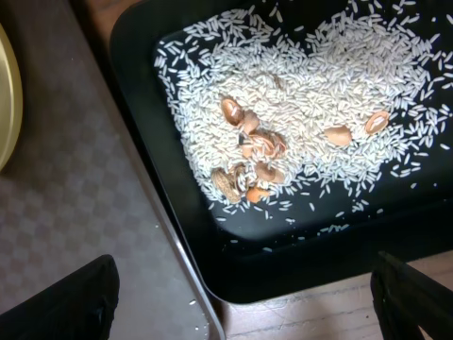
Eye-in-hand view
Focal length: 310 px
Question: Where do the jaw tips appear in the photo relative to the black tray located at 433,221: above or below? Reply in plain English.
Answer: In the photo, the jaw tips are below the black tray located at 433,221.

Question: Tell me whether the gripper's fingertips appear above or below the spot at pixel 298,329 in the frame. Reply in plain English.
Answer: The gripper's fingertips appear above the spot at pixel 298,329 in the frame.

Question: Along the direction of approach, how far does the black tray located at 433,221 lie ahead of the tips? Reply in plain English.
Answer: 4.0 inches forward.

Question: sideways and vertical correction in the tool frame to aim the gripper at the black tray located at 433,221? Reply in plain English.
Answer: In the tool frame, pointing the fingers straight at the black tray located at 433,221 calls for a shift of 5.2 inches right and 1.9 inches down.

